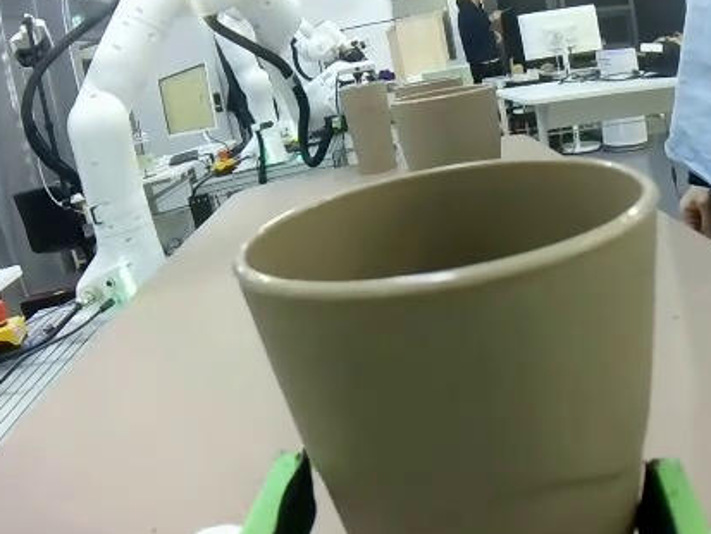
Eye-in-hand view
Question: For this image, determine the depth of the point at (x=197, y=522). Answer in mm.
Answer: I'd estimate 295 mm.

Question: Can you tell how far the point at (x=9, y=7) is from the camera? Answer in mm.
Answer: That's 4394 mm.

Question: Using depth, how far is the point at (x=450, y=402) from the point at (x=71, y=391)? Answer in mm.
Answer: That's roughly 542 mm.

Question: how far away is the point at (x=267, y=395) from the camera in this shot
Answer in mm.
Answer: The camera is 409 mm from the point at (x=267, y=395).

